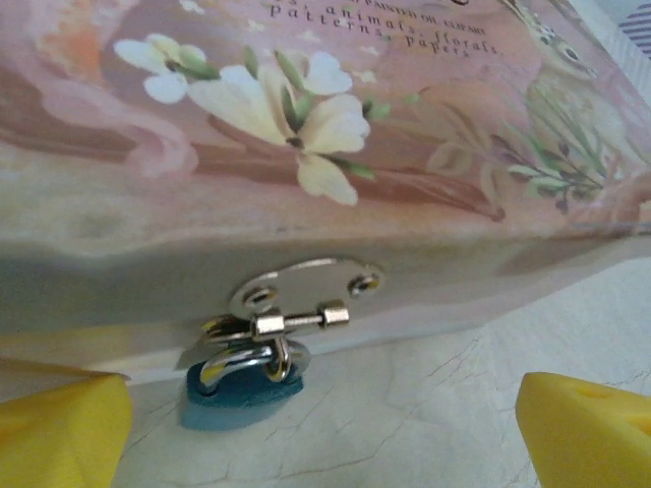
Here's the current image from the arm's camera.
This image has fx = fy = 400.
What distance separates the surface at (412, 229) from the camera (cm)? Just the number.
6.7
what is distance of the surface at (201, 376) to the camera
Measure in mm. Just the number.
85
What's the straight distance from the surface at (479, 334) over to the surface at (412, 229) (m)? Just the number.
0.116
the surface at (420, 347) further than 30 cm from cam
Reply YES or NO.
NO
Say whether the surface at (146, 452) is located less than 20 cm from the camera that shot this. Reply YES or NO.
YES
